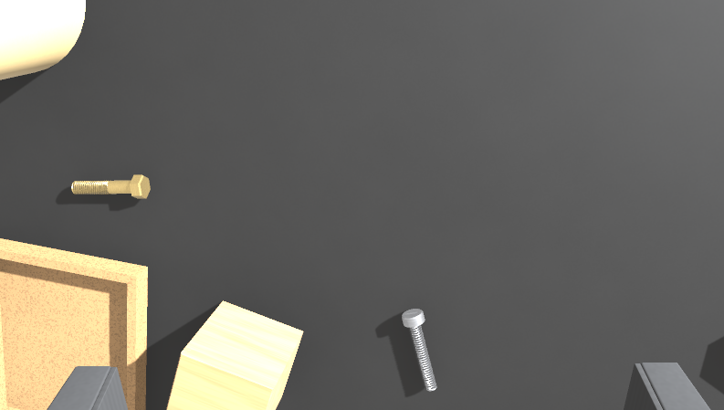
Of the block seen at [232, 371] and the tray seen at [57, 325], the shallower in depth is the block.
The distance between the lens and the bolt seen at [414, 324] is 0.294 m.
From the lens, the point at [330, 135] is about 0.284 m away.
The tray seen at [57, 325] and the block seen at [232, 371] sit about 0.114 m from each other.
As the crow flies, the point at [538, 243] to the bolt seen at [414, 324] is 0.061 m.
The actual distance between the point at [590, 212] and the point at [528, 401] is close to 0.091 m.
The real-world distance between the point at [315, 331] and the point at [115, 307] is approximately 0.096 m.
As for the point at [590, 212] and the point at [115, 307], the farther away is the point at [115, 307].
